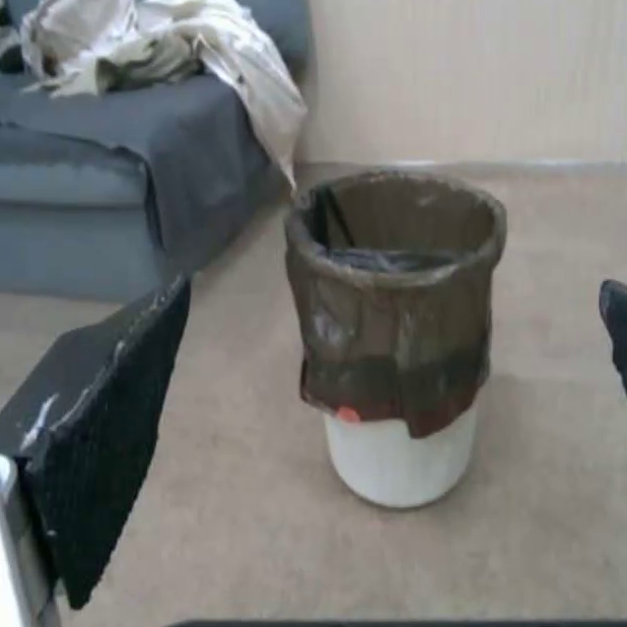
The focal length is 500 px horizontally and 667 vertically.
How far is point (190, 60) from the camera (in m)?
1.190
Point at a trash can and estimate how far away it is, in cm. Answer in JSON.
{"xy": [398, 336], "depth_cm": 49.1}
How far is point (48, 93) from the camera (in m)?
1.170
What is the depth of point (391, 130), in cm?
152.6
